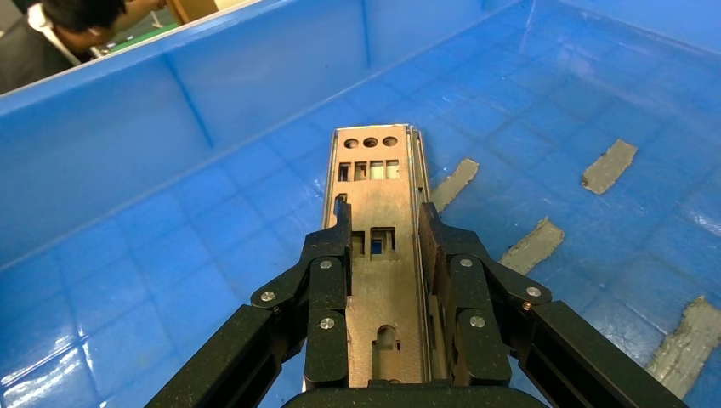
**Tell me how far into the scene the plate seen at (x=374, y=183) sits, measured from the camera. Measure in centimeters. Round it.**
Around 20 centimeters.

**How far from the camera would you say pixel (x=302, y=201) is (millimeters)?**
Around 206 millimeters.

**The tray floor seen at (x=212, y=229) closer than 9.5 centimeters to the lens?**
No.

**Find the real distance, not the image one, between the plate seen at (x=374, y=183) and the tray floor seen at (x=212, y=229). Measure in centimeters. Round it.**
Around 9 centimeters.

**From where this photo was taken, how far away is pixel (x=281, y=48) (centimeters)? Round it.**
Around 22 centimeters.

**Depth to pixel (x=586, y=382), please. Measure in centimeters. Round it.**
Around 8 centimeters.

